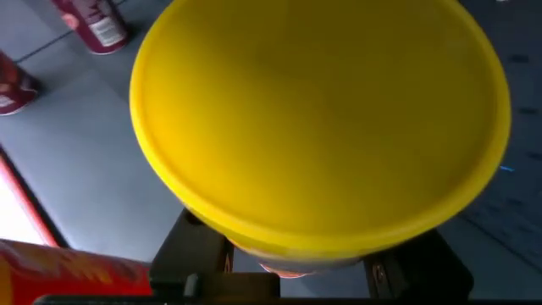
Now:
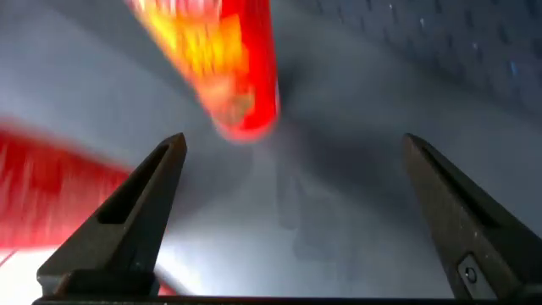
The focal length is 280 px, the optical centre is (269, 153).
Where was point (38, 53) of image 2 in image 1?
[95, 132]
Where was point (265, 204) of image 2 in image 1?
out of view
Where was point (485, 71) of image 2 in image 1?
[516, 238]
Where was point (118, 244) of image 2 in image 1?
on the gripper
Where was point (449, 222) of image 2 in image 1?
on the gripper
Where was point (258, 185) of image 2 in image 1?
out of view
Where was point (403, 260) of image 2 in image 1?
out of view
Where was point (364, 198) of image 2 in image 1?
out of view
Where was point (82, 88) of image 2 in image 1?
[125, 173]
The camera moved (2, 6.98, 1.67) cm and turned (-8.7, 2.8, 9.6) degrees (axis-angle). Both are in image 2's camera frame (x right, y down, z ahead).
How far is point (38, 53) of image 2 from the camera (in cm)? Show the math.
In image 1: (95, 132)
Lens distortion: small
Corrected for the turn = (95, 132) rotated by (8.7, -2.8, -9.6) degrees = (68, 120)
Parallax in y = 120 - 53 = 67 px
Pixels from centre = 120 - 153 = -33 px
Depth = (focal length * move down - pixels from centre * move ahead) / parallax = (280 * 6.98 - (-33) * 1.67) / 67 = (1954.4 - (-55.11)) / 67 = 2009.51 / 67 = 30.0 cm
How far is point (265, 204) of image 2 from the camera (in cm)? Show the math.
In image 1: out of view, so can't triangulate
Estimated depth ~ 23.6 cm
